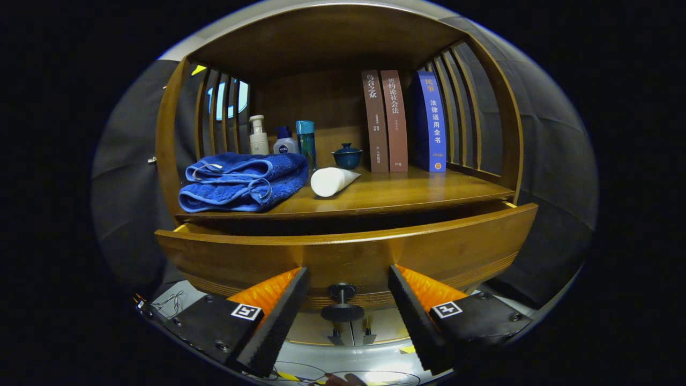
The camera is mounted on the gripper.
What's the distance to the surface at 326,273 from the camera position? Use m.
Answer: around 0.130m
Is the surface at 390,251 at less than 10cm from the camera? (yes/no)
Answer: no
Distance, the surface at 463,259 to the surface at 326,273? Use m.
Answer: around 0.131m
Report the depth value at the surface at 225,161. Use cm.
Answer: around 23.9cm
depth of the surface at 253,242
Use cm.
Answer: around 12.2cm
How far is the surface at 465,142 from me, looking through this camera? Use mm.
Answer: around 284mm
